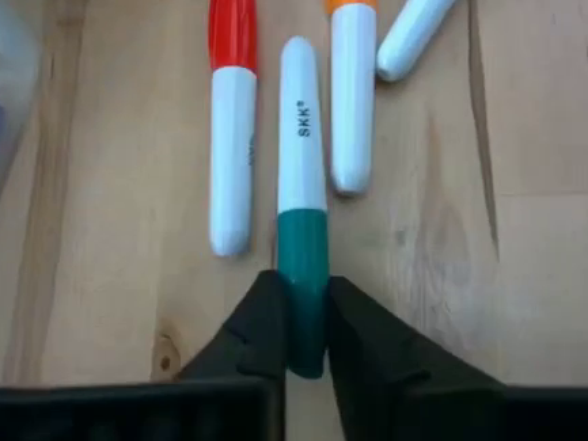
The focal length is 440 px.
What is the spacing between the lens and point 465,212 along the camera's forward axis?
10.6 centimetres

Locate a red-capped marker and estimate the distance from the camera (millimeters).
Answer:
(230, 121), 108 millimeters

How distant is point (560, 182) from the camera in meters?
0.105

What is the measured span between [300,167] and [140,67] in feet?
0.195

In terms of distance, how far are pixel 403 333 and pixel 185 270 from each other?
0.059m

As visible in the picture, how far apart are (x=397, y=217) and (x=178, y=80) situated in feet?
0.232

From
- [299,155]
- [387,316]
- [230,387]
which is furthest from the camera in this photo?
[299,155]

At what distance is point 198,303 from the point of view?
10.9cm

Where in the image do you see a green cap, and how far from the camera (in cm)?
(304,243), 9.9 cm

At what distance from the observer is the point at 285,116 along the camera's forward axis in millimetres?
108

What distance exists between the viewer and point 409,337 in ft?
0.246

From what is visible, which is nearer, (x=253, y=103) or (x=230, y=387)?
(x=230, y=387)

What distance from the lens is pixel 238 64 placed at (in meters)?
0.111

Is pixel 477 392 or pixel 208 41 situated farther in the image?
pixel 208 41

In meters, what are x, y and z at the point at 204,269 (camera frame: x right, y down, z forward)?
(-0.023, 0.012, 0.111)

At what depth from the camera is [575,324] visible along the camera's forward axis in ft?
0.324

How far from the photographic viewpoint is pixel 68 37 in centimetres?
12.9

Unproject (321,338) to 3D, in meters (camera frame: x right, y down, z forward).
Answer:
(0.006, 0.026, 0.096)

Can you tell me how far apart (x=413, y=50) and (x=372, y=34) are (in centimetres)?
1.1
